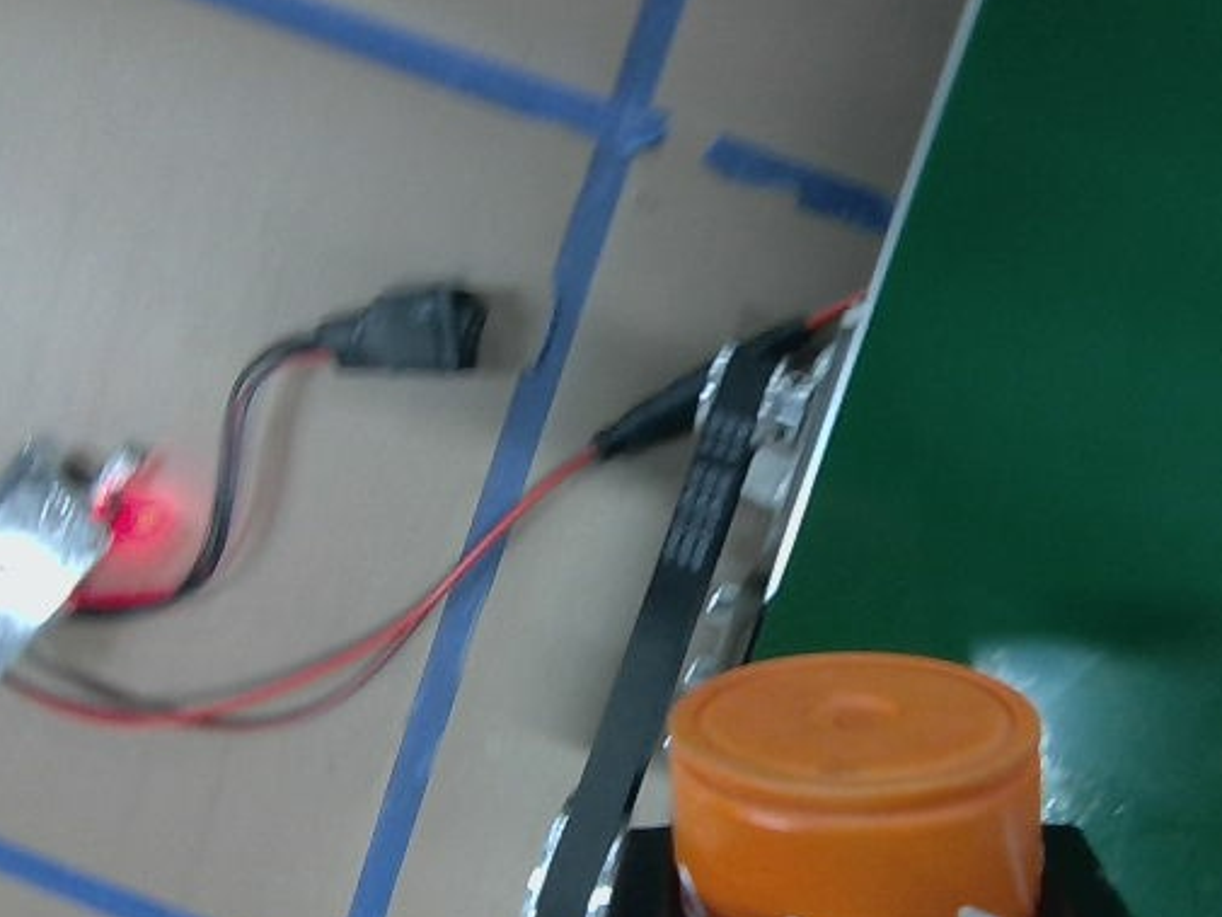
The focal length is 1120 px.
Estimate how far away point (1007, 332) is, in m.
0.20
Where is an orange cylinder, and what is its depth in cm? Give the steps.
Pixel: (855, 787)
Edge pixels: (678, 858), (1041, 858)
Span in pixels = 1041 - 678 = 363 px
Actual span ≈ 4.4 cm
Distance = focal length * actual span / span in pixels = 1120 * 4.4 / 363 = 13.6 cm
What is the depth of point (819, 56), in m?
0.27
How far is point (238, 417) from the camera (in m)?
0.29
